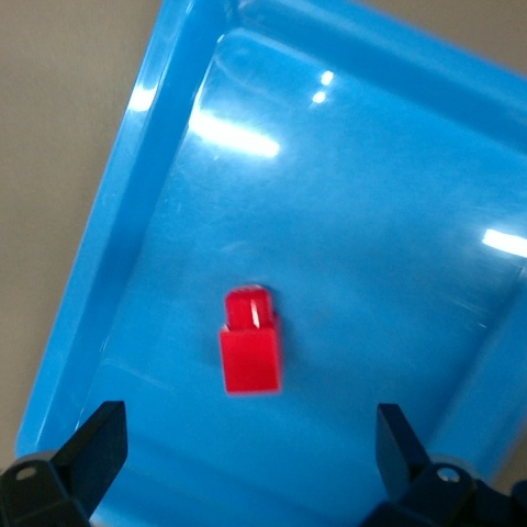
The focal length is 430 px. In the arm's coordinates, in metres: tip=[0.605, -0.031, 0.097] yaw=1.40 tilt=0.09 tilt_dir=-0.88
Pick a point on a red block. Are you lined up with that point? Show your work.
Red block: pixel (250, 332)
Going straight down, the gripper lands at: (265, 364)
Error right in the picture ≈ -0.007 m
Error up in the picture ≈ 0.018 m
Picture right, in the arm's axes = (cos(yaw), sin(yaw)) = (cos(1.40), sin(1.40)) = (0.170, 0.985)
Picture up, in the arm's axes = (-sin(yaw), cos(yaw)) = (-0.985, 0.170)
Move = error right × picture right + error up × picture up = -0.007 × (0.170, 0.985) + 0.018 × (-0.985, 0.170) = (-0.019, -0.004) m
Target = tip + move = (0.605, -0.031) + (-0.019, -0.004) = (0.586, -0.035) m
Distance to move = √((-0.019)² + (-0.004)²) = 0.019 m
Lined up (within 0.02 m)? 0.019 < 0.02, so yes
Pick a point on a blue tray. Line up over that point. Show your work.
Blue tray: pixel (422, 202)
Going straight down, the gripper lands at: (265, 364)
Error right in the picture ≈ 0.088 m
Error up in the picture ≈ 0.084 m
Picture right, in the arm's axes = (cos(yaw), sin(yaw)) = (cos(1.40), sin(1.40)) = (0.170, 0.985)
Picture up, in the arm's axes = (-sin(yaw), cos(yaw)) = (-0.985, 0.170)
Move = error right × picture right + error up × picture up = 0.088 × (0.170, 0.985) + 0.084 × (-0.985, 0.170) = (-0.068, 0.101) m
Target = tip + move = (0.605, -0.031) + (-0.068, 0.101) = (0.537, 0.070) m
Distance to move = √((-0.068)² + 0.101²) = 0.122 m
Lined up to begin with (within 0.02 m)? 0.122 ≥ 0.02, so no
